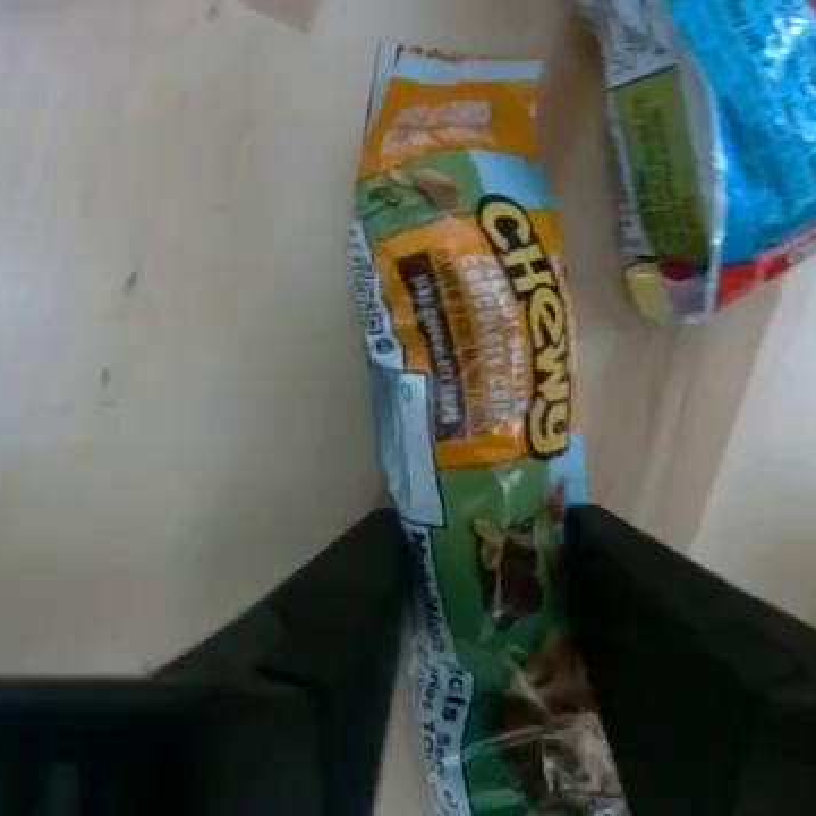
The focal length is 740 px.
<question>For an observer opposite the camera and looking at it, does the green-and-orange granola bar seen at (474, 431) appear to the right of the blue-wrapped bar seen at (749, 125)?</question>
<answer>yes</answer>
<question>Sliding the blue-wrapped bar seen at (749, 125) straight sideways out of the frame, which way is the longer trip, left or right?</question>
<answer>left</answer>
